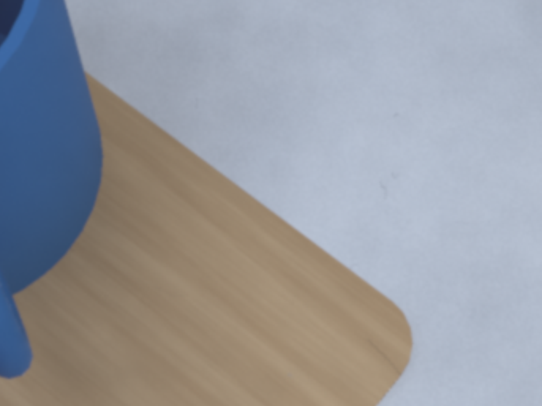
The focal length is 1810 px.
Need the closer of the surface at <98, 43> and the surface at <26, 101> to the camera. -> the surface at <26, 101>
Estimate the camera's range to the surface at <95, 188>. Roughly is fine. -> 46 cm
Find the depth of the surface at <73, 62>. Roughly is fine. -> 42 cm
